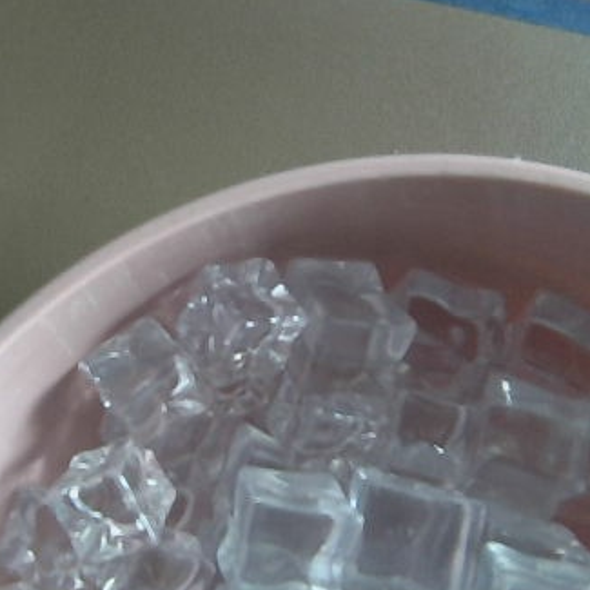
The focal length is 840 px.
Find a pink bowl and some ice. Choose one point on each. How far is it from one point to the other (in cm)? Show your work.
Pink bowl: at (509, 224), depth ~ 15.4 cm
Ice: at (565, 349), depth ~ 18.1 cm
Gap in the image plane ~ 3.3 cm
Depth gap = 18.1 - 15.4 = 2.7 cm
Total distance = sqrt(gap in the image plane**2 + depth gap**2) = sqrt(3.3**2 + 2.7**2) = 4.3 cm
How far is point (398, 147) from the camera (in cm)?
23.1
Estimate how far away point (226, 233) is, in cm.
14.8
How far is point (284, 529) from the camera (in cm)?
17.2
